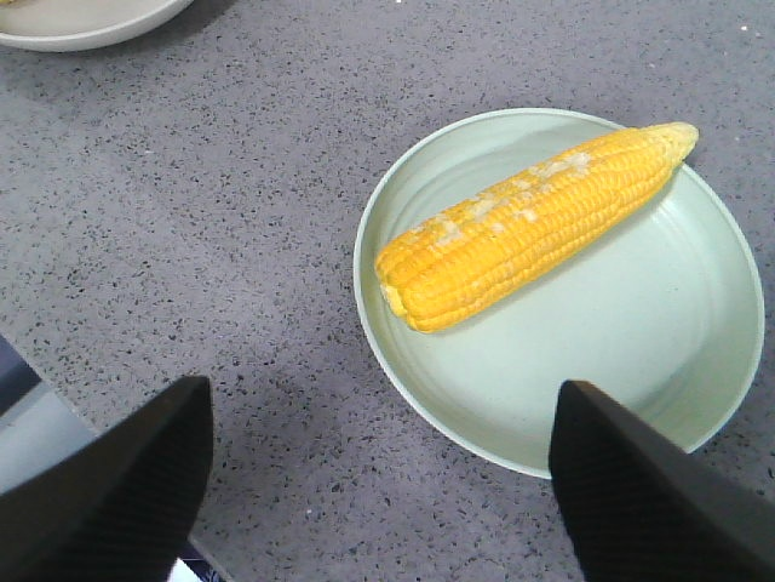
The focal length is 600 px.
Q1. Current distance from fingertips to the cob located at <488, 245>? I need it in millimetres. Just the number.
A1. 159

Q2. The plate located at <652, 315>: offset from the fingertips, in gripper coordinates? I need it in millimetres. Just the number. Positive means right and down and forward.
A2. +132, +57, +168

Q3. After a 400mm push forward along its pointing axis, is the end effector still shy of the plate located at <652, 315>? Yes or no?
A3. No.

